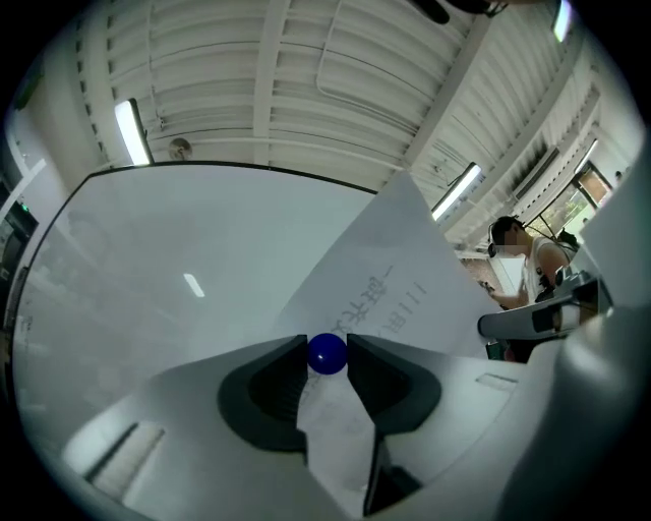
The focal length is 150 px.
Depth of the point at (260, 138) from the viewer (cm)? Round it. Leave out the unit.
96
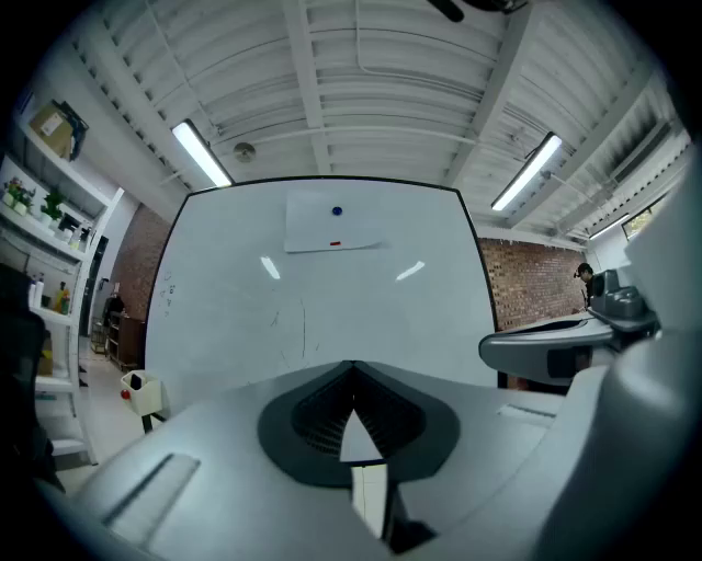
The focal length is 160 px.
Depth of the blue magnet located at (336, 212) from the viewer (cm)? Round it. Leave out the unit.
48
